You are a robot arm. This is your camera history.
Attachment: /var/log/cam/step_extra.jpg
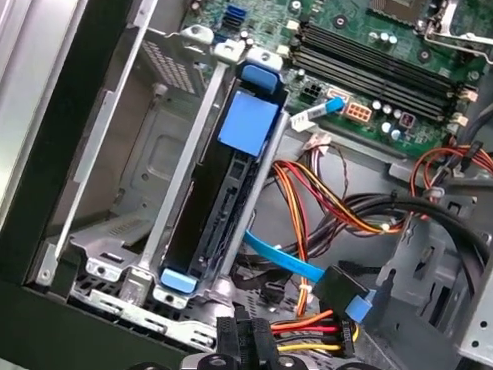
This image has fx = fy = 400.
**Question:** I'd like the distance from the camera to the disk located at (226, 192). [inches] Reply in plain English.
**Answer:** It's about 7.7 inches away.

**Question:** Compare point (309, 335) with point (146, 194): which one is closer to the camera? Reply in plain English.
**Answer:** It looks like point (309, 335) is nearer.

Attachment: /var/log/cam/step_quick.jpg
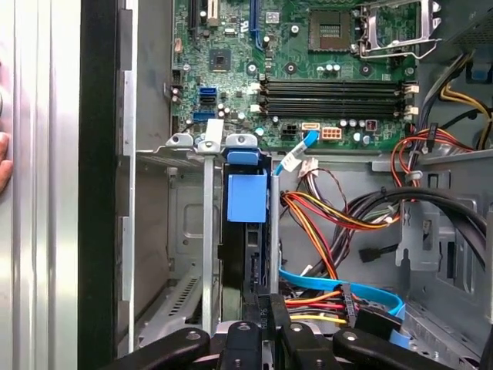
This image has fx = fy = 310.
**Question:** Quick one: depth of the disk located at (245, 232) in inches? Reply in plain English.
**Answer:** It's 6.8 inches away.

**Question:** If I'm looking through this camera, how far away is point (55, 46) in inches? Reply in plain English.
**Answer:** Approximately 12.9 inches.

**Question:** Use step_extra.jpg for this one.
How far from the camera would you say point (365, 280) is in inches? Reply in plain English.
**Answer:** 13.9 inches or so.

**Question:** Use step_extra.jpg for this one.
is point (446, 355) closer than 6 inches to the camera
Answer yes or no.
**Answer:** No.

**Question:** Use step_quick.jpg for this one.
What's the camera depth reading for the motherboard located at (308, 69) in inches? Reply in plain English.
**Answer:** Roughly 12.1 inches.

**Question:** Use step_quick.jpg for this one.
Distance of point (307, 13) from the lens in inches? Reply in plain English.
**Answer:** Roughly 12.1 inches from the viewpoint.

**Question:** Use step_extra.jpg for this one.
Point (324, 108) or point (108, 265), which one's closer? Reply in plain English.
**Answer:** Should be point (108, 265).

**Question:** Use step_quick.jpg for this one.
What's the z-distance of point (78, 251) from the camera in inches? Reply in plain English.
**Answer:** Point (78, 251) sits about 6.1 inches away.

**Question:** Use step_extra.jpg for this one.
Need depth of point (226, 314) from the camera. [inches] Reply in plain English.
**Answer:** 8.4 inches or so.

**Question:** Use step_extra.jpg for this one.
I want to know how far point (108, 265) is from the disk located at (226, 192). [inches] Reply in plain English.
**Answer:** About 2.7 inches, straight-line.

